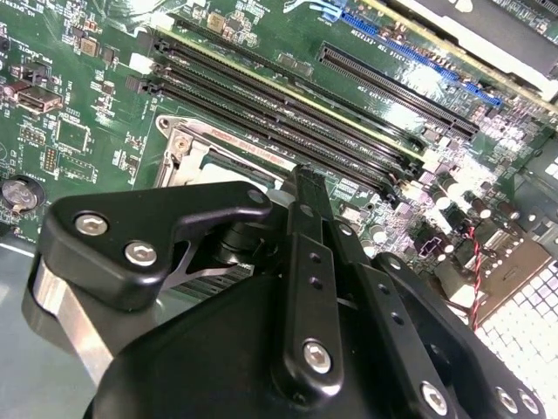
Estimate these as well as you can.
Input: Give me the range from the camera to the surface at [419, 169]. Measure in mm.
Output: 177
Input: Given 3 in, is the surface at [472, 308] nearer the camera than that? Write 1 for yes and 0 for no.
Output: 0
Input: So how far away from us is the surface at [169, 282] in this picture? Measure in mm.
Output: 95
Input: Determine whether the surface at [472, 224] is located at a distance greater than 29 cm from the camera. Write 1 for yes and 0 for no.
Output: 0
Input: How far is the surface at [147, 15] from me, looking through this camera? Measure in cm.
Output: 15.9
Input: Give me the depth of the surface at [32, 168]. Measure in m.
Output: 0.201
